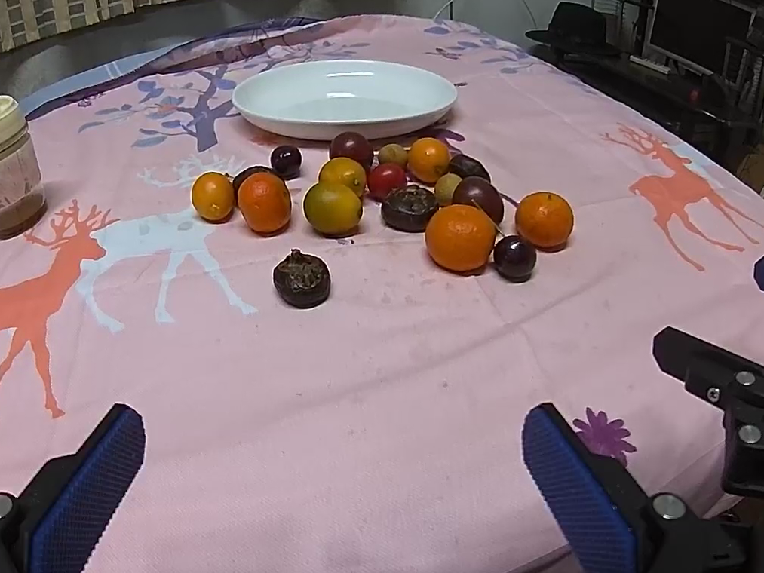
If this photo were flipped horizontally, which side would the monitor be on, left or right?
Answer:
left
To centre the monitor in a zoomed-in view, which direction should the image itself be dragged, left or right?
Answer:
left
Starting at the camera, which would the arm touch after the longer straight move, the monitor or the dark rough fruit at x=302, y=276?
Answer:
the monitor
When a scanner sweeps this picture from top to bottom, does it reach the dark rough fruit at x=302, y=276 later than the monitor?
Answer:
yes
